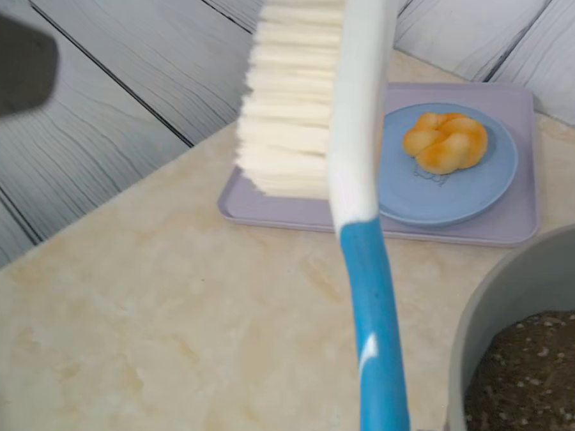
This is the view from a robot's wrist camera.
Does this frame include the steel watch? No
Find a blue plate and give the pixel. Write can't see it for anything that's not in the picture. (456, 186)
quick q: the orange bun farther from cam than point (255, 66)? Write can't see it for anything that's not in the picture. Yes
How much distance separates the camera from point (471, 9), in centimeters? 53.4 cm
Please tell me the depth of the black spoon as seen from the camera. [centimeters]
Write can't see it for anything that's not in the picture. can't see it
